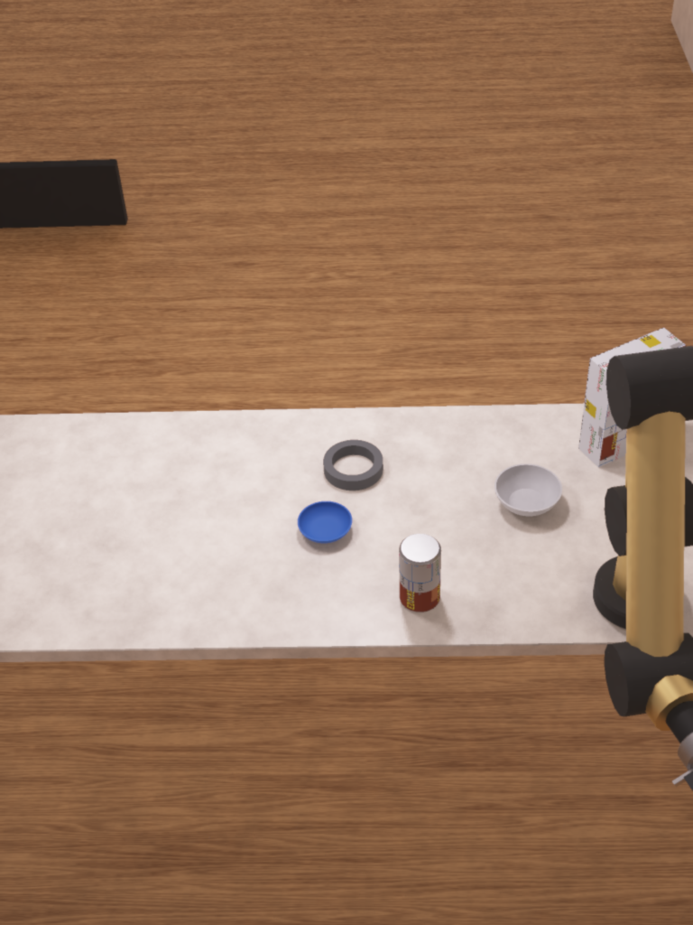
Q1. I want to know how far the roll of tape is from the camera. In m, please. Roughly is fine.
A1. Roughly 2.1 metres.

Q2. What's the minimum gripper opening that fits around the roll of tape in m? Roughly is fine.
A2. 0.1 metres, roughly.

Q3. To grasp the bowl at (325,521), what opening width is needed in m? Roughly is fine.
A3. 0.1 metres

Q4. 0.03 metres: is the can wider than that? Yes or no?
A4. yes

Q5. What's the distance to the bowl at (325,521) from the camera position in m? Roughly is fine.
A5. I'd say 2.1 metres.

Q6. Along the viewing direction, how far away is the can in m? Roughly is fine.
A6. About 1.9 metres.

